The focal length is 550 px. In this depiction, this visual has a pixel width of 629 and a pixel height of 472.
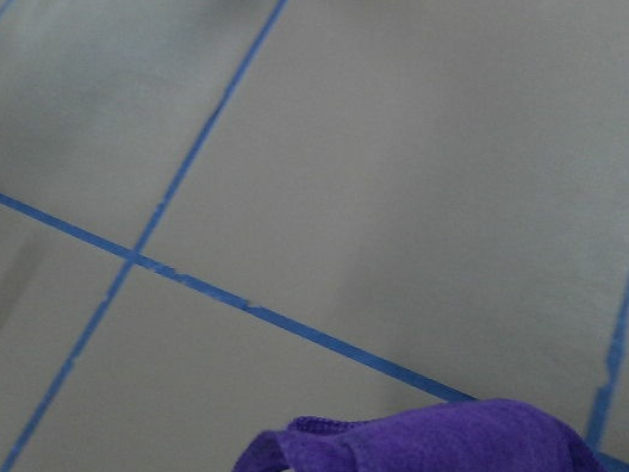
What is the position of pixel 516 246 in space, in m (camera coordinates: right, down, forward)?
(0.156, 0.008, 0.426)

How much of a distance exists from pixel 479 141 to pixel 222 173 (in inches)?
9.34

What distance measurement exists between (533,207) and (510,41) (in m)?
0.17

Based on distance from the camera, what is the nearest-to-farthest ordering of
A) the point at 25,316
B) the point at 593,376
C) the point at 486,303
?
the point at 593,376
the point at 486,303
the point at 25,316

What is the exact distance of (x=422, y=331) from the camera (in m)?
0.42

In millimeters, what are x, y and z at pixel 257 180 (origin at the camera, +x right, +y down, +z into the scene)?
(-53, -52, 513)

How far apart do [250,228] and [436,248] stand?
0.16 m

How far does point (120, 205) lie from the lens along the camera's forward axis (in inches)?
21.30

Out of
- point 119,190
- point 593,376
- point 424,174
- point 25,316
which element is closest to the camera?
point 593,376

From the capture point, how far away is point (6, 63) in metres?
0.69

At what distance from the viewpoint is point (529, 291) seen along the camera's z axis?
409mm

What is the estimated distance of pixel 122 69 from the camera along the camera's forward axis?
2.054 feet

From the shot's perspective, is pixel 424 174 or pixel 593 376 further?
pixel 424 174

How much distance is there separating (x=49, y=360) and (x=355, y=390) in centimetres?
27.5

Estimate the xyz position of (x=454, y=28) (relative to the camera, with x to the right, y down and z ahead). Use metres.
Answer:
(0.136, -0.202, 0.533)

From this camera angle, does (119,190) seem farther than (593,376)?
Yes

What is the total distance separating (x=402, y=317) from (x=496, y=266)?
82mm

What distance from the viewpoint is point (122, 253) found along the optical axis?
516mm

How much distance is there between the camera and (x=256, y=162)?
522 mm

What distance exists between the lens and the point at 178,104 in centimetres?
58.1

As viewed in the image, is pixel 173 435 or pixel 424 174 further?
pixel 424 174

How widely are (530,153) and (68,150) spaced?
46.5 centimetres

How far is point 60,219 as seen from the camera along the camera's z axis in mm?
552
